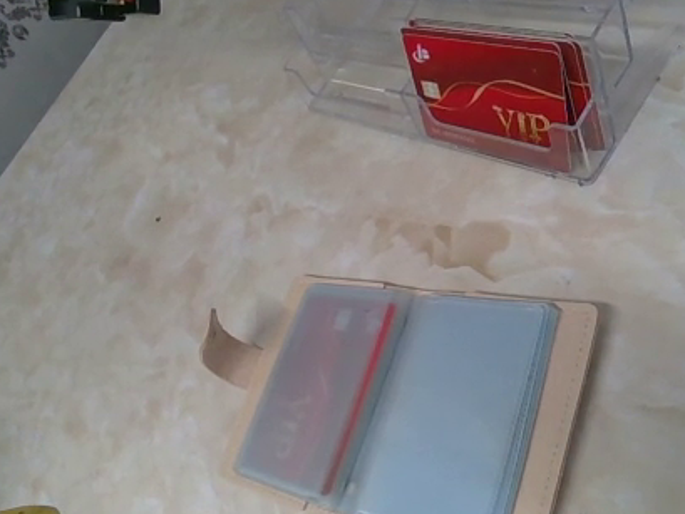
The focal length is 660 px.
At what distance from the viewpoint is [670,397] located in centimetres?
21.1

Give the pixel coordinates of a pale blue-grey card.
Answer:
(449, 417)

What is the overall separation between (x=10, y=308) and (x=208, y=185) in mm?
192

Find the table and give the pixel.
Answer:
[106, 250]

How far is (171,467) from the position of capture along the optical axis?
32.8 centimetres

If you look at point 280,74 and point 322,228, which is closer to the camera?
point 322,228

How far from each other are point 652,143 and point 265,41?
0.303 meters

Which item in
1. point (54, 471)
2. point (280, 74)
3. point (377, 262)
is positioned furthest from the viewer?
point (280, 74)

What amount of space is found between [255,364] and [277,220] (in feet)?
0.291

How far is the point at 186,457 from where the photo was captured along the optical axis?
1.068 feet

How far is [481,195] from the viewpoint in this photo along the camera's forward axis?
0.301 metres

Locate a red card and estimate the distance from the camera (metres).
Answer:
(332,392), 0.282 metres

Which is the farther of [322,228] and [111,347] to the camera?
[111,347]

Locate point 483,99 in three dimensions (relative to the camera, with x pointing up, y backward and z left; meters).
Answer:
(0.069, -0.289, -0.062)

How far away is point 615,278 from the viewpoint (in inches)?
9.57

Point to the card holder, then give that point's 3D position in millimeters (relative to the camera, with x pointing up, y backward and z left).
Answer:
(571,392), at (-48, -226, -81)

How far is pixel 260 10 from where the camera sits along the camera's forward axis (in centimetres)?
50.9

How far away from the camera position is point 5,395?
446mm

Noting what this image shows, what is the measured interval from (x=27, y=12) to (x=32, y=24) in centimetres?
1.1

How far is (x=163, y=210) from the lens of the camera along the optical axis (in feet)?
1.471

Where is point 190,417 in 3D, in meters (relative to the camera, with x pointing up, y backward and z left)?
(-0.082, -0.337, 0.077)
